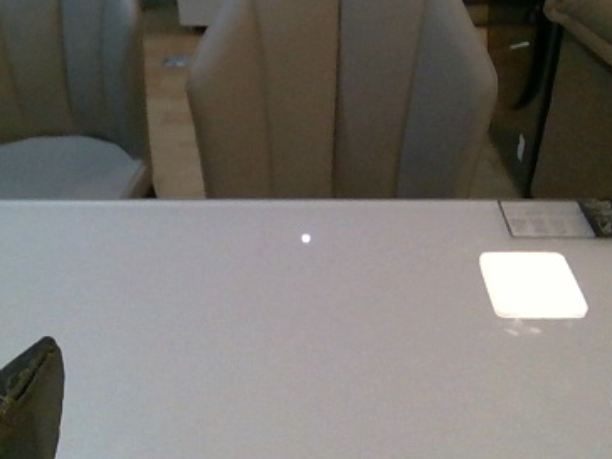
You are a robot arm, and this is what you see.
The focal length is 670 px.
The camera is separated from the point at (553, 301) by 668 mm.
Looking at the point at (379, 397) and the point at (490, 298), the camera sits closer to the point at (379, 397).
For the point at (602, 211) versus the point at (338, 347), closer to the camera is the point at (338, 347).
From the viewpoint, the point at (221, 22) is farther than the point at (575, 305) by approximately 302 mm.
